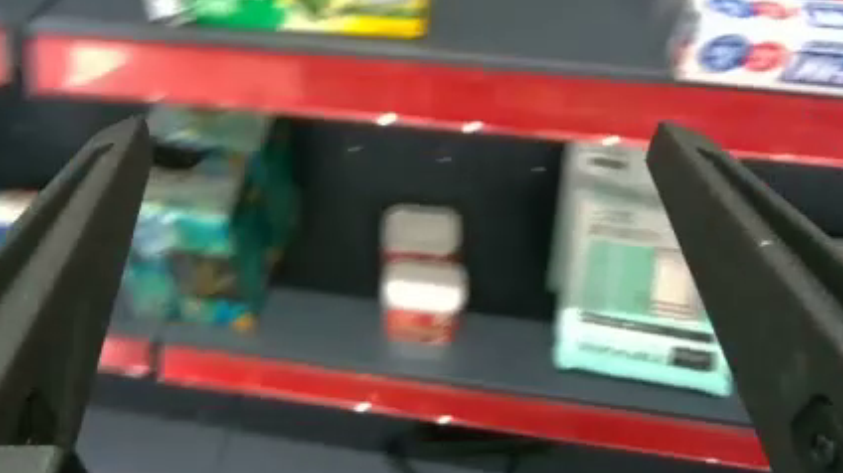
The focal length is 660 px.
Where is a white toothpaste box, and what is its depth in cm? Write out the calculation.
Location: (756, 40)
Opposite edges: (830, 94), (837, 3)
Apparent size = sqrt((837 - 830)**2 + (94 - 3)**2) = 91 px
True size ~ 5.1 cm
Depth = focal length * true size / apparent size = 660 * 5.1 / 91 = 37.0 cm
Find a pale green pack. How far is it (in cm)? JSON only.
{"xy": [631, 324], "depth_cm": 66.4}
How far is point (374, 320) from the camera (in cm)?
72.5
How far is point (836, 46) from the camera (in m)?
0.354
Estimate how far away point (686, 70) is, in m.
0.383
